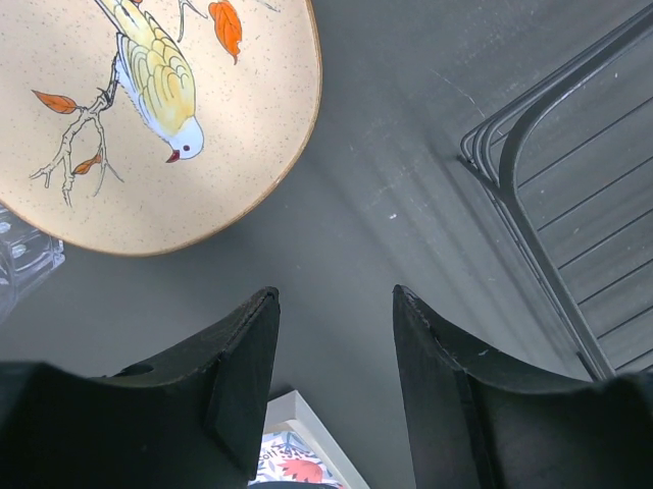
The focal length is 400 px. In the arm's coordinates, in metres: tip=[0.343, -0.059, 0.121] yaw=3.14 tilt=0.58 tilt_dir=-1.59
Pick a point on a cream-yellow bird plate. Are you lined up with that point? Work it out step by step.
Cream-yellow bird plate: pixel (157, 116)
Going straight down, the gripper lands at: (334, 227)
Error right in the picture ≈ -0.095 m
Error up in the picture ≈ 0.068 m
Picture right, in the arm's axes = (cos(yaw), sin(yaw)) = (cos(3.14), sin(3.14)) = (-1.000, 0.002)
Picture up, in the arm's axes = (-sin(yaw), cos(yaw)) = (-0.002, -1.000)
Move = error right · picture right + error up · picture up = -0.095 · (-1.000, 0.002) + 0.068 · (-0.002, -1.000) = (0.095, -0.068) m
New position = tip + move = (0.343, -0.059) + (0.095, -0.068) = (0.438, -0.127) m
Length of the move = √(0.095² + (-0.068)²) = 0.117 m
Lined up (within 0.02 m)? 0.117 ≥ 0.02, so no
